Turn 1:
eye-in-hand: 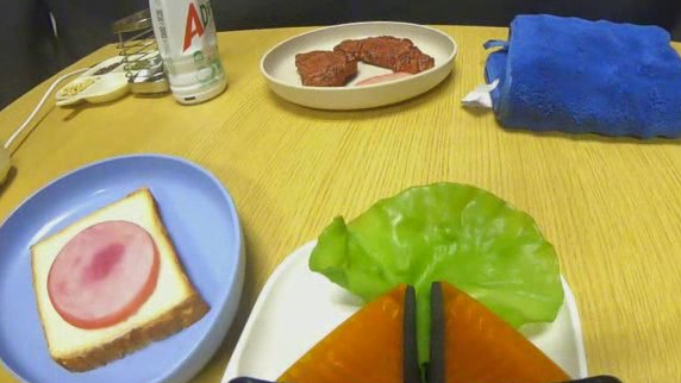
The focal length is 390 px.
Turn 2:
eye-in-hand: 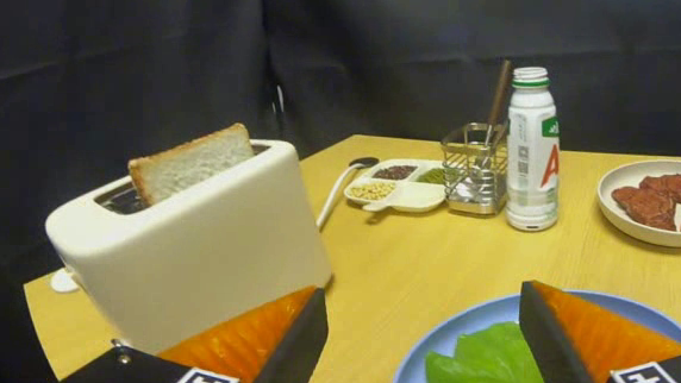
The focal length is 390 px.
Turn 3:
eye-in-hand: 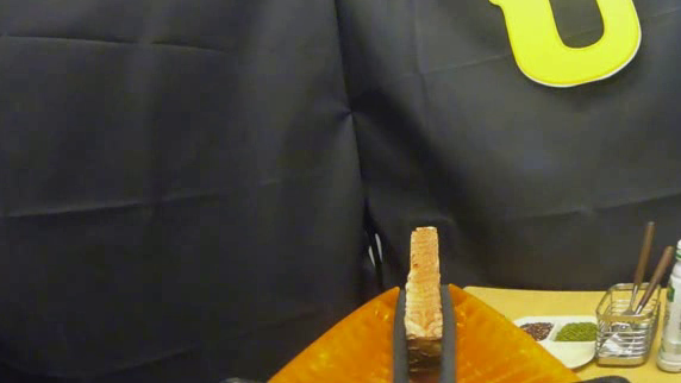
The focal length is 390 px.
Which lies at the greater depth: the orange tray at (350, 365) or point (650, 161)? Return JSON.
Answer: {"answer": "point (650, 161)"}
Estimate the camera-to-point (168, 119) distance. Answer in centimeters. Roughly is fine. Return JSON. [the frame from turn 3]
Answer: {"answer_cm": 79}
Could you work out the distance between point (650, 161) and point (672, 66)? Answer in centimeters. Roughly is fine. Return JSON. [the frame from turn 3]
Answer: {"answer_cm": 22}
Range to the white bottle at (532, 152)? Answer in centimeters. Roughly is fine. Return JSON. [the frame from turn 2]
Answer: {"answer_cm": 37}
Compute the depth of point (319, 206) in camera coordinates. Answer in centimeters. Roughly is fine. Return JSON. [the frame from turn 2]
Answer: {"answer_cm": 56}
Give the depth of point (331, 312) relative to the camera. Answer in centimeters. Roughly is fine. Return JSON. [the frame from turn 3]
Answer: {"answer_cm": 95}
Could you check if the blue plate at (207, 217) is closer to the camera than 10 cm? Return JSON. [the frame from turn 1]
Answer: {"answer": false}
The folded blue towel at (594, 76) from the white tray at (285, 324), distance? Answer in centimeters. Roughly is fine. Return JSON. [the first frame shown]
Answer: {"answer_cm": 29}
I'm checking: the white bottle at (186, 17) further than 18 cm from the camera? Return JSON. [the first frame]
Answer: {"answer": true}
